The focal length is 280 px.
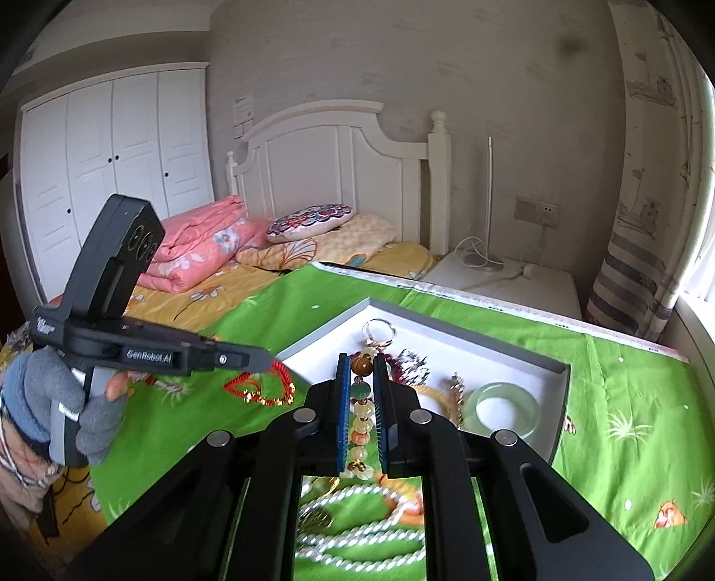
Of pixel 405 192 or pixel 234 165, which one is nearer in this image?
pixel 405 192

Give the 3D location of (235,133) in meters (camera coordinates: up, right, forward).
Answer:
(1.156, -0.885, 1.578)

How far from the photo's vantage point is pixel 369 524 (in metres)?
0.152

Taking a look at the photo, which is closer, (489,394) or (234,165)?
(489,394)

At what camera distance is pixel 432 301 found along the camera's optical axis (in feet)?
1.426

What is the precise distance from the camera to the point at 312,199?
54.00 inches

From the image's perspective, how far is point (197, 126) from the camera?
1.671 m

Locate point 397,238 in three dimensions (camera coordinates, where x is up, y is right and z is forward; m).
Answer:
(0.248, 0.166, 1.171)

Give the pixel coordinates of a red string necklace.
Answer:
(264, 387)

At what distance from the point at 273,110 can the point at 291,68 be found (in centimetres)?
29.3

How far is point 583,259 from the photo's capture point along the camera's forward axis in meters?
0.769

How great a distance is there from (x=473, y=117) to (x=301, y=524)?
1151 millimetres

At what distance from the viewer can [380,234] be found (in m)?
1.095

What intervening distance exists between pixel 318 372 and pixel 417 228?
0.933 metres

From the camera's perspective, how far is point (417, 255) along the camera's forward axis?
3.336ft

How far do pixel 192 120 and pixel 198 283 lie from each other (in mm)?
1685

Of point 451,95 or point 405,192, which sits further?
point 405,192

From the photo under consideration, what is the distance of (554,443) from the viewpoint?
0.165 meters
